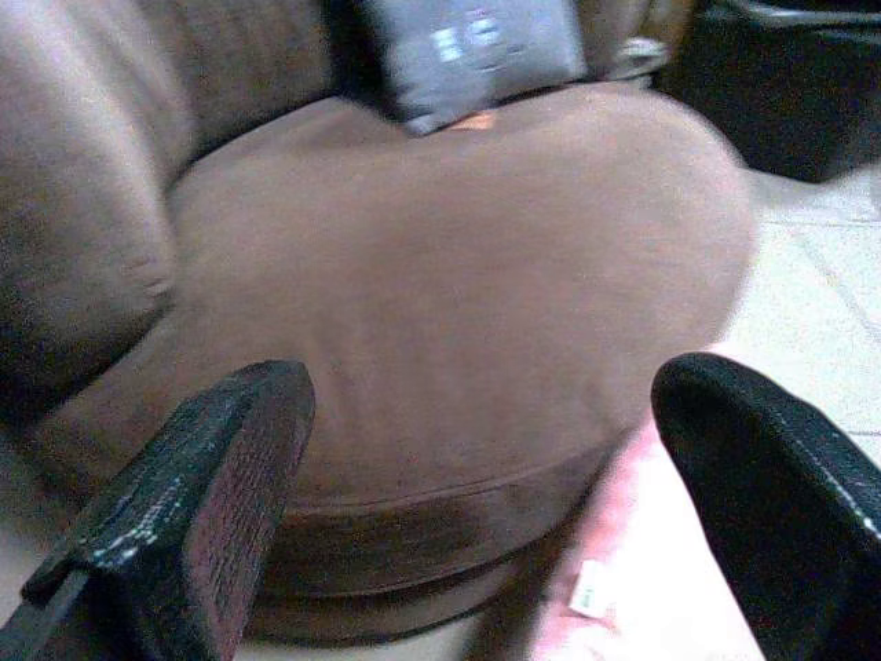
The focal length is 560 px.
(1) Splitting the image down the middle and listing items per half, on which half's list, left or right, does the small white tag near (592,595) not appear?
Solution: left
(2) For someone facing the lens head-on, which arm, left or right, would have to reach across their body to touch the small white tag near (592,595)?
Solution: right
